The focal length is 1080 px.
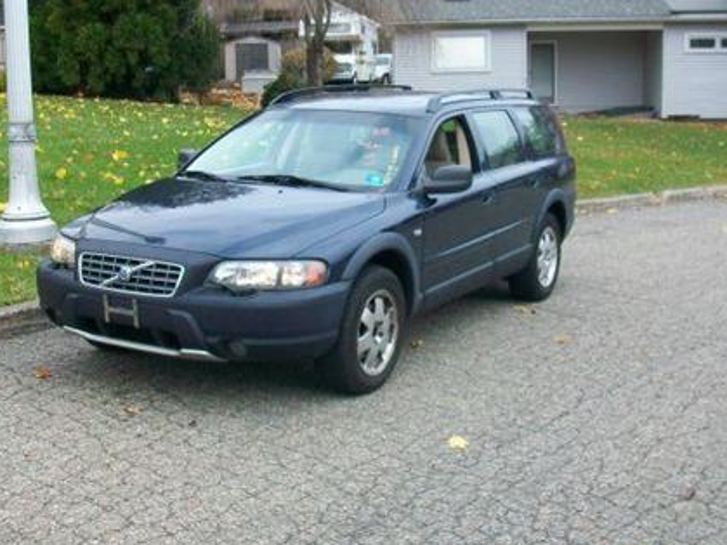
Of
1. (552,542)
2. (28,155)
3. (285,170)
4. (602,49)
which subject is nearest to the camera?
(552,542)

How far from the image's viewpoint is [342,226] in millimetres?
5769

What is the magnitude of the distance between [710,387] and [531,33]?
27.5 metres

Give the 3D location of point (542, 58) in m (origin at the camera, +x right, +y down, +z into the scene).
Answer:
(5.50, -6.61, 33.46)

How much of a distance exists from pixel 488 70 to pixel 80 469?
90.9ft

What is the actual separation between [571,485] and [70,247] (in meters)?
2.96

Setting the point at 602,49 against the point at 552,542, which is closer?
the point at 552,542

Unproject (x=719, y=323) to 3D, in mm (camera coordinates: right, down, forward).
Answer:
(2507, 359, 7781)

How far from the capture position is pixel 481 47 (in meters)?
31.2

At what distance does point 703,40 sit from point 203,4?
14339 millimetres

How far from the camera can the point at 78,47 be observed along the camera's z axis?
22687 millimetres

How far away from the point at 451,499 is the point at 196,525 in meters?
1.08

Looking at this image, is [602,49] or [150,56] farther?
[602,49]

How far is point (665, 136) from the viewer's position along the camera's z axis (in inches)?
927

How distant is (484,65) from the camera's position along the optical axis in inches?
1229

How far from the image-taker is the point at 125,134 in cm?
1506

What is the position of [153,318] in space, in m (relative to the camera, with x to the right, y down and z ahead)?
(-1.06, 0.23, 5.38)

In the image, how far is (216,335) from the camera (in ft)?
17.5

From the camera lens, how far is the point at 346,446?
16.9 ft

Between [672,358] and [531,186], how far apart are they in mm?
1813

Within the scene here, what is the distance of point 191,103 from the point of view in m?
25.5

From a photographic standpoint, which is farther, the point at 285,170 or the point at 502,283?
the point at 502,283

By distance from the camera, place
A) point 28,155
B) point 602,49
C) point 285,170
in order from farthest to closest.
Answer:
point 602,49
point 28,155
point 285,170
